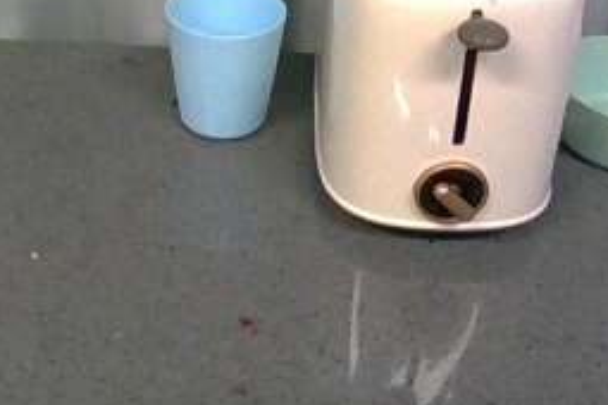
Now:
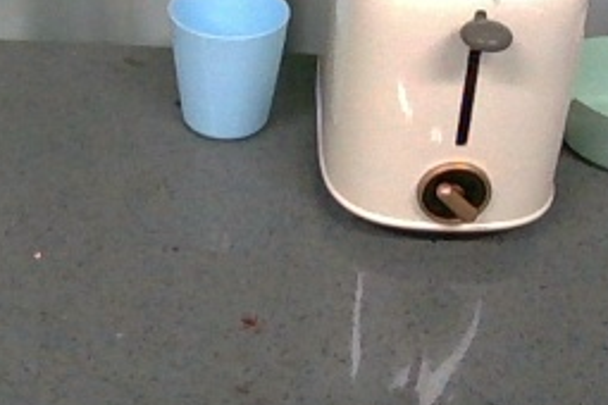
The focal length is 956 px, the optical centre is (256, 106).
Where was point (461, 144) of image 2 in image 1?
[458, 143]
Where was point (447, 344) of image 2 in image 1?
[444, 343]
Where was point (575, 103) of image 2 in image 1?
[572, 102]
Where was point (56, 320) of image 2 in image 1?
[52, 320]
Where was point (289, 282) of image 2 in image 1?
[286, 282]
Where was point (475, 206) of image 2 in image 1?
[472, 205]
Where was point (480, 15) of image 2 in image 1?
[476, 14]
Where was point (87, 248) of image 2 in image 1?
[83, 249]
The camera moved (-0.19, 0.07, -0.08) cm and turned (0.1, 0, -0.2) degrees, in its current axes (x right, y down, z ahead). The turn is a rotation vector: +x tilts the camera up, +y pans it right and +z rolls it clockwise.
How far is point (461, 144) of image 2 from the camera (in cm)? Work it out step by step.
Same point in image 1: (458, 143)
Lens distortion: small
Without the rotation = (458, 143) rotated by (-0.1, 0, 0.2) degrees = (458, 145)
Disparity in x = 458 - 461 = -3 px, too small to triangulate
Depth ≈ 50.1 cm
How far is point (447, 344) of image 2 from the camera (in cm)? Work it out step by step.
Same point in image 1: (444, 343)
Lens distortion: small
Without the rotation = (444, 343) rotated by (-0.1, 0, 0.2) degrees = (443, 345)
Disparity in x = 443 - 447 = -4 px, too small to triangulate
Depth ≈ 48.2 cm
